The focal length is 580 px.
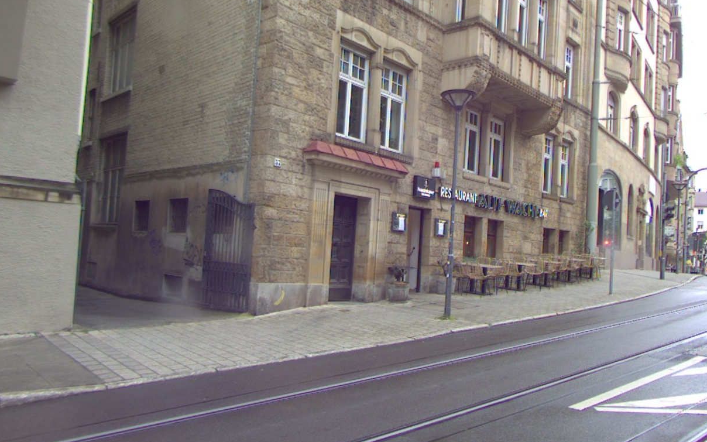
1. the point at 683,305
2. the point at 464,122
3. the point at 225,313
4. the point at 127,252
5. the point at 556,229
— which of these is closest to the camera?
the point at 225,313

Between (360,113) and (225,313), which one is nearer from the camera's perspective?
(225,313)

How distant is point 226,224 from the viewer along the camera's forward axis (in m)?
11.4

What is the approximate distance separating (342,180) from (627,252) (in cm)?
2185

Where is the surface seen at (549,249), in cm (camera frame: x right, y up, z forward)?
(635, -88, 1874)

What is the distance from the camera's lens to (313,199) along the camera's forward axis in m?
11.7

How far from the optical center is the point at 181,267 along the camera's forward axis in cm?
1266

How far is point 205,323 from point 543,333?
5415mm

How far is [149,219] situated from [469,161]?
29.9ft

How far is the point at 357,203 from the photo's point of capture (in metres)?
13.2

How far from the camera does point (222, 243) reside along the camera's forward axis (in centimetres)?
1153

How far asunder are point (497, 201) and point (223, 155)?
9.08 meters

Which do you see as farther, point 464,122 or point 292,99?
point 464,122

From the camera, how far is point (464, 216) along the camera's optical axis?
17.1 metres

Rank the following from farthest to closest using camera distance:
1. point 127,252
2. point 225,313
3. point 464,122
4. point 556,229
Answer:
point 556,229
point 464,122
point 127,252
point 225,313

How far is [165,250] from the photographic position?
13.3 metres

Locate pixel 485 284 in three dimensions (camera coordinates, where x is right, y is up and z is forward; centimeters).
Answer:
(369, -170, 1614)

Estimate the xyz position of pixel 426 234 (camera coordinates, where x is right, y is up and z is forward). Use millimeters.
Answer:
(1873, -330, 14850)

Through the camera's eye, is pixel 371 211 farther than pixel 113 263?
No

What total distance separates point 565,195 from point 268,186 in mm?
14023

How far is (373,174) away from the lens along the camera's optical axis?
13033 millimetres

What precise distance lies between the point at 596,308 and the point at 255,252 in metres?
7.50

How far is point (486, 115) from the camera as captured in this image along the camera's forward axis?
1705 centimetres
